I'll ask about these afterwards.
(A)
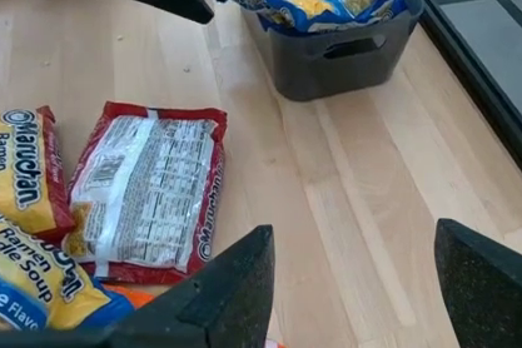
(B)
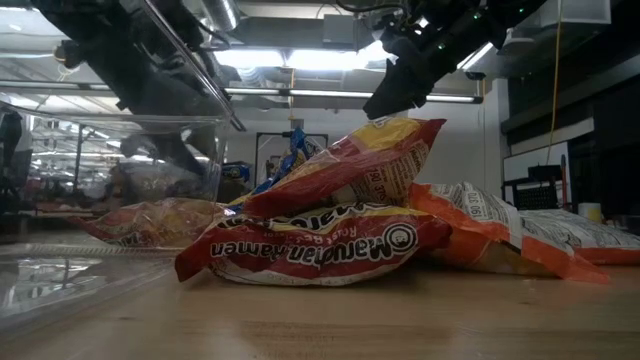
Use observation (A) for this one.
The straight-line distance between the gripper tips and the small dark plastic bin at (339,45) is 0.26 m.
